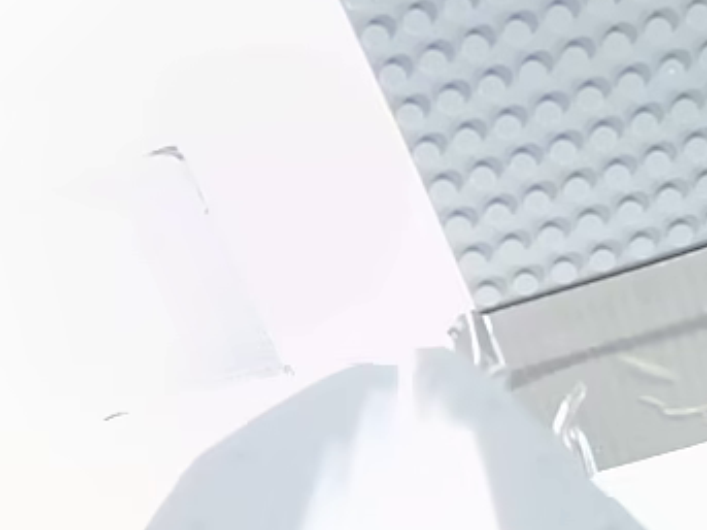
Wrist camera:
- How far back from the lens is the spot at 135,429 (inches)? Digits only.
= 10.2
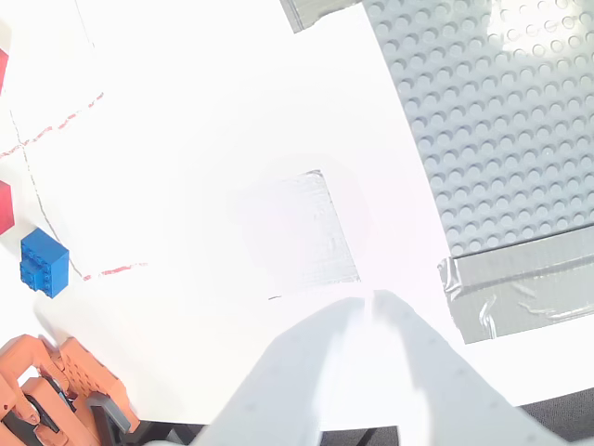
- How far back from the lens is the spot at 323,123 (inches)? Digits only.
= 8.2
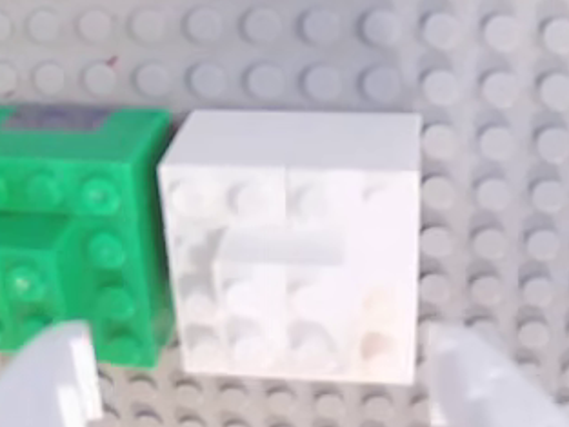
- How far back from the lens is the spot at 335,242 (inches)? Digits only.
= 4.9
